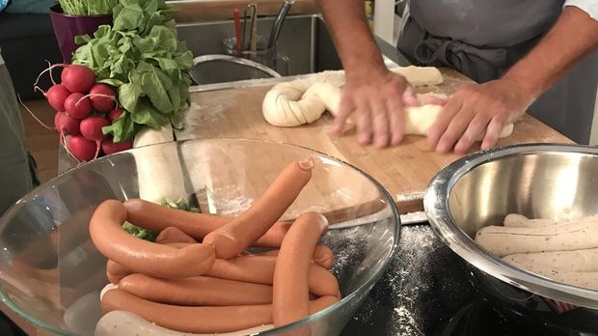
Of the wooden cutting board at x=314, y=135 and the stainless steel sink at x=291, y=42, which one is farther from the camera?
The stainless steel sink.
how big is the braided dough at x=328, y=99 lengthwise
In inches, please. Round it. Don't use digits.
Thirteen inches.
distance from camera to the hot dog sausage at x=190, y=222? In inches, please. Round it. Don't use digits.
Thirty-one inches.
